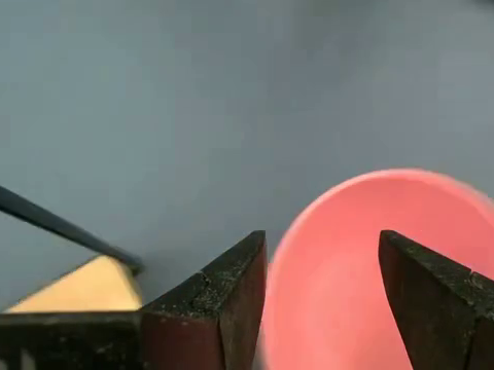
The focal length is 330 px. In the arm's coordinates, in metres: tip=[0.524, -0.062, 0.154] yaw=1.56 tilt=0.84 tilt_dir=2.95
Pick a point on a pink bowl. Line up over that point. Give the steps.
Pink bowl: pixel (329, 329)
Going straight down, the gripper lands at: (269, 307)
Error right in the picture ≈ 0.041 m
Error up in the picture ≈ -0.016 m
Picture right, in the arm's axes = (cos(yaw), sin(yaw)) = (cos(1.56), sin(1.56)) = (0.011, 1.000)
Picture up, in the arm's axes = (-sin(yaw), cos(yaw)) = (-1.000, 0.011)
Move = error right · picture right + error up · picture up = 0.041 · (0.011, 1.000) + (-0.016) · (-1.000, 0.011) = (0.016, 0.041) m
Target = tip + move = (0.524, -0.062) + (0.016, 0.041) = (0.540, -0.021) m
Distance to move = √(0.016² + 0.041²) = 0.044 m
Lined up already (within 0.02 m)? 0.044 ≥ 0.02, so no
